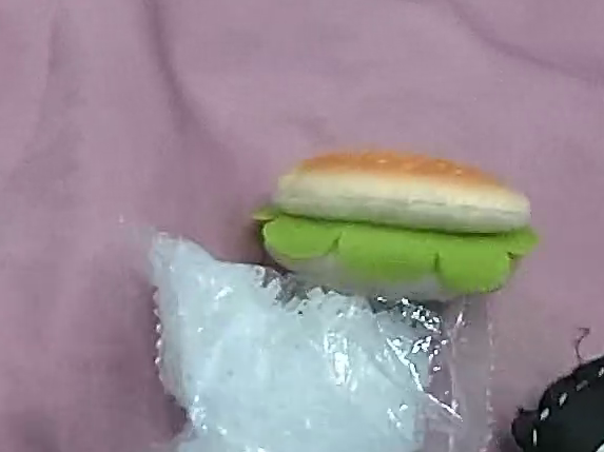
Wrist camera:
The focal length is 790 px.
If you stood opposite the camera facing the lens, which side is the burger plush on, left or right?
Left
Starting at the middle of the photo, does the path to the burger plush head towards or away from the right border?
Towards
